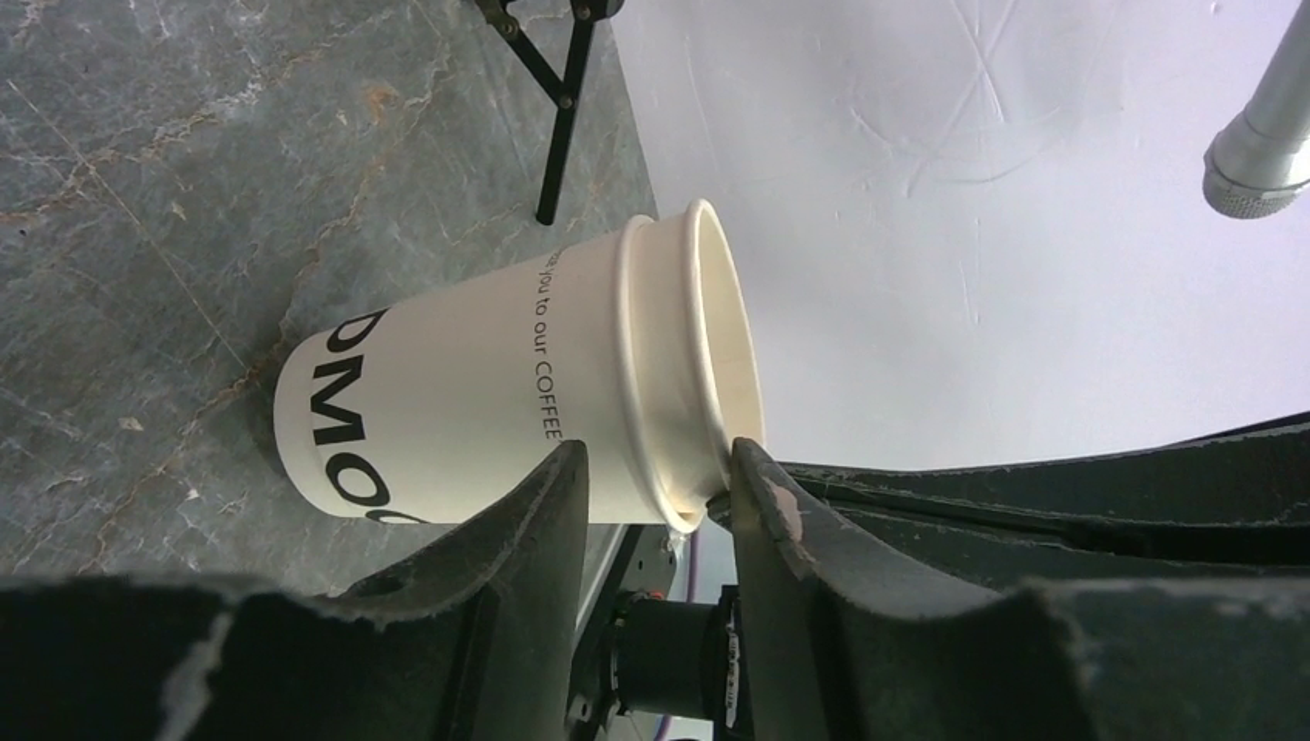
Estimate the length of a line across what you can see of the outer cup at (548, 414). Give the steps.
Physical size ≈ 14.1 cm
Opposite edges: (310, 501), (750, 342)
Size in pixels = √((750 − 310)² + (501 − 342)²) = 468 px
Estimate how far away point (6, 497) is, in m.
0.14
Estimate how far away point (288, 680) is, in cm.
3.7
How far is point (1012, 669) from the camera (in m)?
0.04
